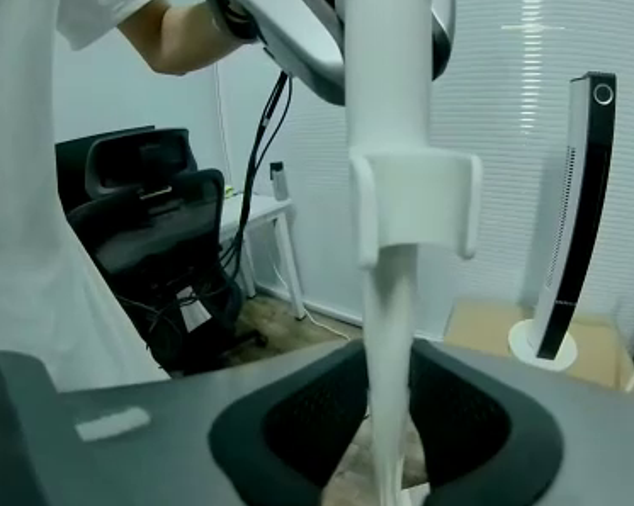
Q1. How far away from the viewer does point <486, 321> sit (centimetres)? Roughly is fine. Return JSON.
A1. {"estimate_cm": 84}

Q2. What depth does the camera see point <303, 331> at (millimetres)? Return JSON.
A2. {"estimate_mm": 1563}

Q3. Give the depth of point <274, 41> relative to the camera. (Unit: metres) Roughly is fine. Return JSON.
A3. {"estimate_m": 0.08}

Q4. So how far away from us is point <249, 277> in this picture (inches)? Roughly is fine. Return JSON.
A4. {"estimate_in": 77}

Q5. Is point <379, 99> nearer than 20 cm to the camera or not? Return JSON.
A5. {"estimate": true}

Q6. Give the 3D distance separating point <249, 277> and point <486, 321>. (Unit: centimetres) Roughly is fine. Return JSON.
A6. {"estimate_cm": 160}

